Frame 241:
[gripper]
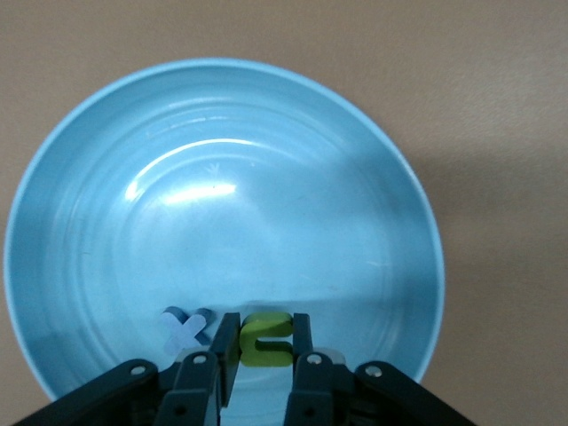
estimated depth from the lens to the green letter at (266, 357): 14.9 cm
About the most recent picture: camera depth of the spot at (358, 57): 16.3 cm
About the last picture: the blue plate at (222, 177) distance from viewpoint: 17.0 cm
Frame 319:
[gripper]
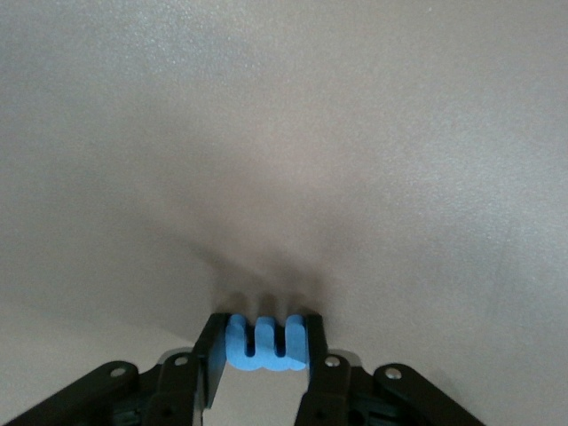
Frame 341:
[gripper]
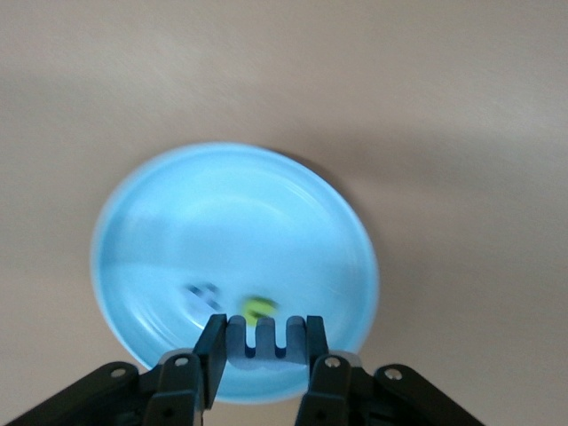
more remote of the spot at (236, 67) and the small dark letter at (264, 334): the spot at (236, 67)
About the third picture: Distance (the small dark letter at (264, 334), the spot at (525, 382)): 26.2 cm
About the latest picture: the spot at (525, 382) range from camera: 28.5 cm
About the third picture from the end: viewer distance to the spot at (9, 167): 18.0 cm
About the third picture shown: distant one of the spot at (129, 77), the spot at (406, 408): the spot at (129, 77)
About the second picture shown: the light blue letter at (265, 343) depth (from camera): 14.8 cm
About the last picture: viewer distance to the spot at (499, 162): 23.6 cm
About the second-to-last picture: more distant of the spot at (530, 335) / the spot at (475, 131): the spot at (530, 335)
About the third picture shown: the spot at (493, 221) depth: 24.8 cm
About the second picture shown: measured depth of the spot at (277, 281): 15.0 cm
